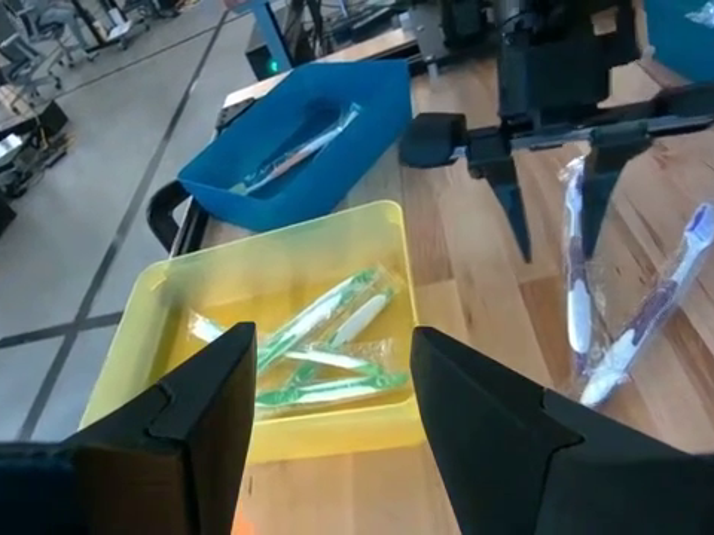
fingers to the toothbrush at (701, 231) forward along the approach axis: 0.227 metres
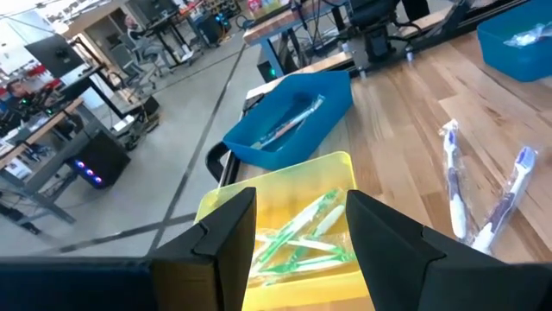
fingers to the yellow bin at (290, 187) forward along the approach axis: 0.315 metres
